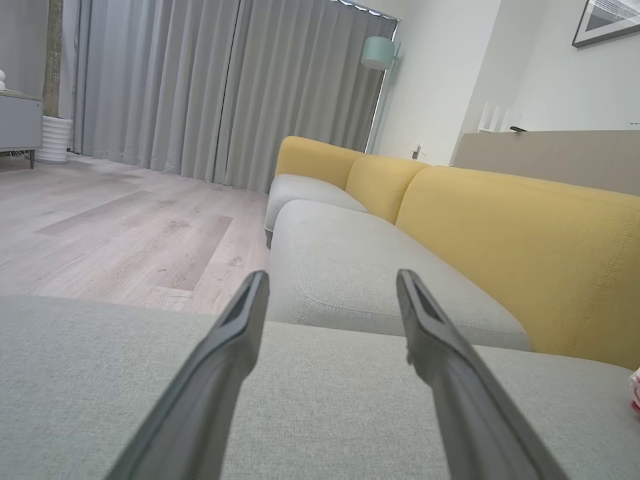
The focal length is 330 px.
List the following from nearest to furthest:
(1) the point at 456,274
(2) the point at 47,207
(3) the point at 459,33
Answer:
(1) the point at 456,274 → (2) the point at 47,207 → (3) the point at 459,33

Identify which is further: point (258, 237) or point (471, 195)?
point (258, 237)

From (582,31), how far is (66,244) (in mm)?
2425

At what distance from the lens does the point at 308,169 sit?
2.801 meters

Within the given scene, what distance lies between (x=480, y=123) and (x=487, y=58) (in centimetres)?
35.1

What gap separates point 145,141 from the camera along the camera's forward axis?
334.1cm

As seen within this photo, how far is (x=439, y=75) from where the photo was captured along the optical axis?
7.282 ft

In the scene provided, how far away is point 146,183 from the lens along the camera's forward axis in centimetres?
274.0

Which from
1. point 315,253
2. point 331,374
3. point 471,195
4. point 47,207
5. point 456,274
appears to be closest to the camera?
point 331,374

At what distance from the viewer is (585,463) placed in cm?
27.1

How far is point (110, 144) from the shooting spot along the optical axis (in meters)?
3.296

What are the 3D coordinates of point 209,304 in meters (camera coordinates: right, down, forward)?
(-0.384, 0.224, 1.134)

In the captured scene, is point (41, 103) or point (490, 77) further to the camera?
point (41, 103)

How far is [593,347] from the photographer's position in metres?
0.652

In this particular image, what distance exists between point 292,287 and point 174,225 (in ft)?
4.679

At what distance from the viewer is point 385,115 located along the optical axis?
10.571 feet

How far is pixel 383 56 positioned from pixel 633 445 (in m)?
3.210

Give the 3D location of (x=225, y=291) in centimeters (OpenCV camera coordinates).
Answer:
(-36.0, 19.7, 124.6)

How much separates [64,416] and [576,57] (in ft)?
6.833

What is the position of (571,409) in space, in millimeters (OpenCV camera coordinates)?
(294, 198, 355)

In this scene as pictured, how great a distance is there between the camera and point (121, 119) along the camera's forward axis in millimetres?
3255

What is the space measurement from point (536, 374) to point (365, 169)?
6.837 feet

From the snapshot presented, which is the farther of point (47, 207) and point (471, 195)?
point (47, 207)
